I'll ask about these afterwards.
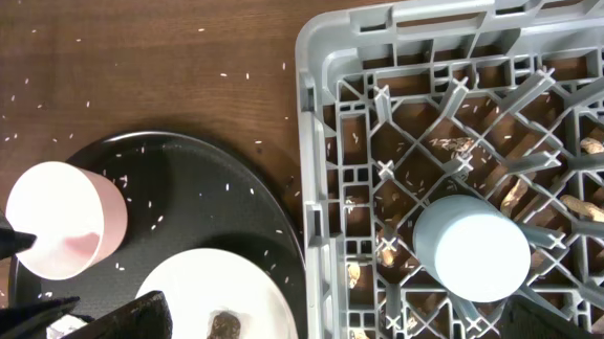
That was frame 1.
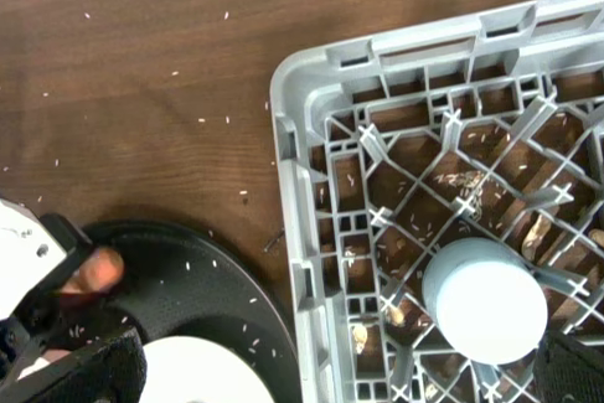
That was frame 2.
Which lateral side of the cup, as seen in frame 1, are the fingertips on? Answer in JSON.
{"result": "right"}

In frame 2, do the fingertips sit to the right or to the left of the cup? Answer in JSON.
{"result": "left"}

